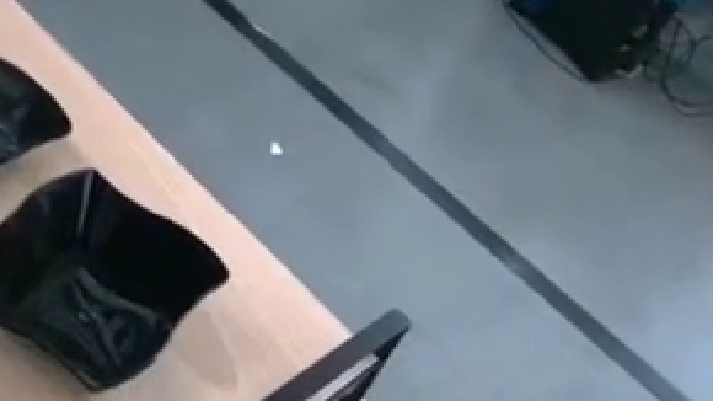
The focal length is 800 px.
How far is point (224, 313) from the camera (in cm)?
37.6
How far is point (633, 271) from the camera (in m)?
2.108
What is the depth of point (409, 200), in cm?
203.8
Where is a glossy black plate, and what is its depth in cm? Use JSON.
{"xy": [87, 276], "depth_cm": 35.0}
